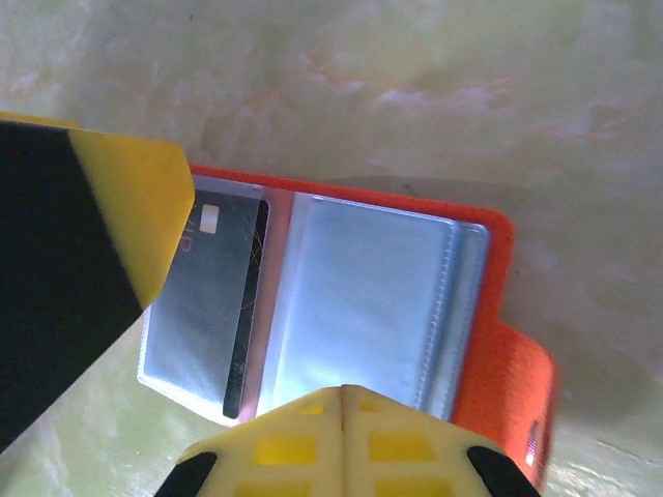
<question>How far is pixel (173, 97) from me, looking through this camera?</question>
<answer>18.4 centimetres</answer>
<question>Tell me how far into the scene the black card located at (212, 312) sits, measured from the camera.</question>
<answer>16.0 centimetres</answer>
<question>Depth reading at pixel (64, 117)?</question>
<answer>21.9 centimetres</answer>
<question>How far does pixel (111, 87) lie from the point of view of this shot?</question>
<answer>20.3 centimetres</answer>
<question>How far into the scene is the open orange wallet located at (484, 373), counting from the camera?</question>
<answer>12.5 centimetres</answer>
